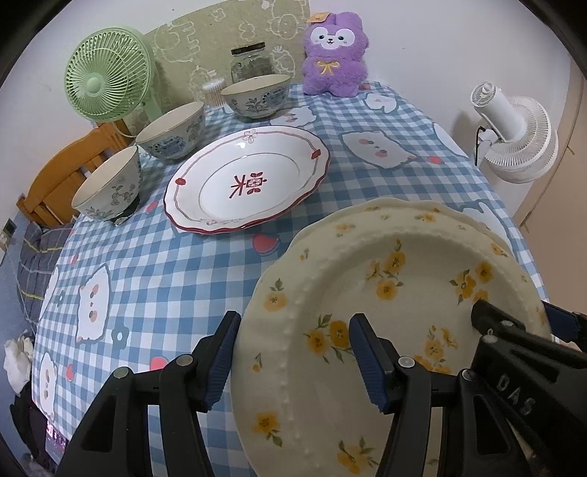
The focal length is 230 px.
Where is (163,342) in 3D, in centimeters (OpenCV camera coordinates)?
(-10.9, 8.4, 15.3)

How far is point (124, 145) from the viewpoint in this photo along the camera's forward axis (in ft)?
1.643

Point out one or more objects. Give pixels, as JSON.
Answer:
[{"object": "green fan", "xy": [106, 67]}, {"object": "purple plush toy", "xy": [332, 60]}, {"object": "wooden chair", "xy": [57, 175]}, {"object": "glass jar", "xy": [252, 62]}]

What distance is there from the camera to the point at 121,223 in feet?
0.864

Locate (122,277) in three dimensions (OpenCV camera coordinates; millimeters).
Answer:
(-192, 39, 201)

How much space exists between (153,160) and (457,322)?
0.497 metres

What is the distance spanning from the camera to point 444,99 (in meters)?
0.479

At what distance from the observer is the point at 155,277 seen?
194 millimetres

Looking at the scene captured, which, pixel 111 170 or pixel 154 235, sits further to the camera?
pixel 111 170

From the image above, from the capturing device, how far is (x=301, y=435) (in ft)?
0.221

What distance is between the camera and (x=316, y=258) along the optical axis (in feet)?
0.411

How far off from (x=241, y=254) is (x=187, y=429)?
0.524 ft

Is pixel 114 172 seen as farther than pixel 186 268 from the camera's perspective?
Yes

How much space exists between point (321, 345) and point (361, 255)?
0.057 meters

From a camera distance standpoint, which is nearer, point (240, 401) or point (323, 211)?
point (240, 401)

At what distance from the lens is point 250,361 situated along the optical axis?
91 mm

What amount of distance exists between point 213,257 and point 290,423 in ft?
0.511

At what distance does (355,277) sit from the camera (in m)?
0.131
